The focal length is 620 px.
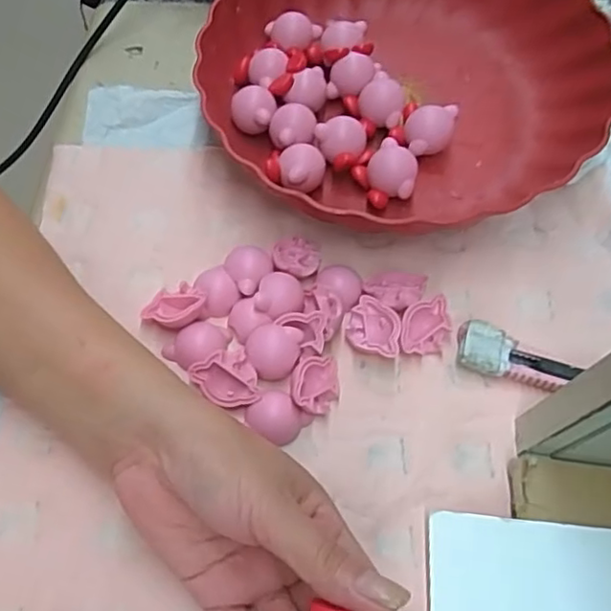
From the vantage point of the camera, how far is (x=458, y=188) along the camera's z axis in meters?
0.404

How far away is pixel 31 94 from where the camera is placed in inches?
26.30

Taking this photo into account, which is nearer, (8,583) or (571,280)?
(8,583)

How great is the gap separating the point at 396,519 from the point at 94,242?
226 mm

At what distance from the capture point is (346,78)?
42.3 centimetres

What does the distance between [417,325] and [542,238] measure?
4.58 inches

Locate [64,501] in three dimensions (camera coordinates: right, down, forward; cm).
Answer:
(-11.8, 9.6, 28.9)

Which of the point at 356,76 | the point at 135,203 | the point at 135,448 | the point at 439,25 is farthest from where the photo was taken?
the point at 439,25

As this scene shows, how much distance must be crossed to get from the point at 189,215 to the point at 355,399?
15.0cm

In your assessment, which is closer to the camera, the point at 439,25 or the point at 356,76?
the point at 356,76

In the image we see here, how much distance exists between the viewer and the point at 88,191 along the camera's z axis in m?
0.376

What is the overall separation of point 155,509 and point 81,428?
5.0cm

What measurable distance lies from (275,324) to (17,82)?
1.690ft

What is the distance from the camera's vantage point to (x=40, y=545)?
0.278 m

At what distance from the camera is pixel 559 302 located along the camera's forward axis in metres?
0.385

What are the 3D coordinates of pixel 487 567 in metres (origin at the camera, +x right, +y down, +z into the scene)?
(0.088, 0.128, 0.317)

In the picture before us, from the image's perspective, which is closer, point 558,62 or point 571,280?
point 571,280

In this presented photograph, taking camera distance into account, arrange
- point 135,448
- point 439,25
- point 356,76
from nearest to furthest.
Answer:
point 135,448 < point 356,76 < point 439,25

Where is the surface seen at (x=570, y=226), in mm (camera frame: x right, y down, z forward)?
(163, -49, 416)

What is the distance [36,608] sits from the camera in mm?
267

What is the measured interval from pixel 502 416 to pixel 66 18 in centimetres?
53.2

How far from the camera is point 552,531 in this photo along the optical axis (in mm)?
306

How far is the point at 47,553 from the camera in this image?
0.911ft
